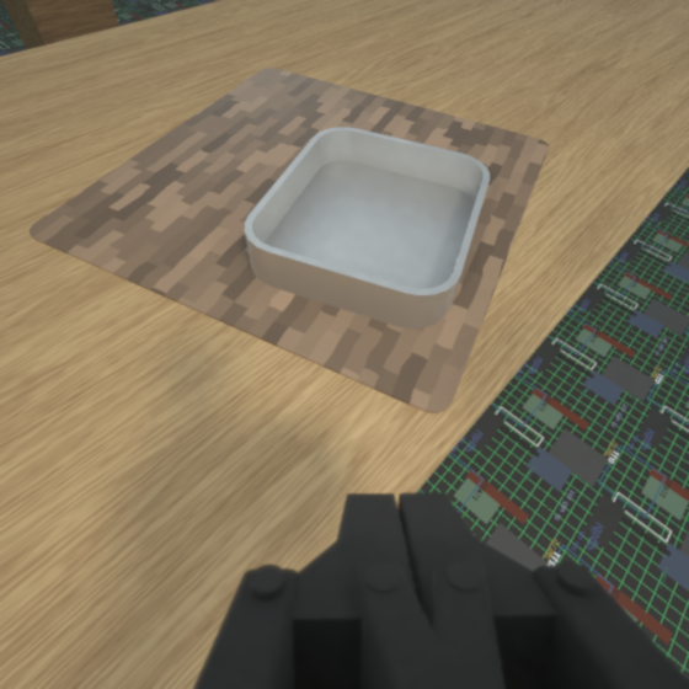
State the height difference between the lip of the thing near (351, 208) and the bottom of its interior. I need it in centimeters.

2.8

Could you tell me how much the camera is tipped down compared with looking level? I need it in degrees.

54

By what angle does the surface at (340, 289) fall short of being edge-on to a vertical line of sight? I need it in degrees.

0

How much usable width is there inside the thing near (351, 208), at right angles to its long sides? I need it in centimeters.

13.9

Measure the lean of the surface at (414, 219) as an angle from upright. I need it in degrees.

90

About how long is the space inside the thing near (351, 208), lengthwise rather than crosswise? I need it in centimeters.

16.0

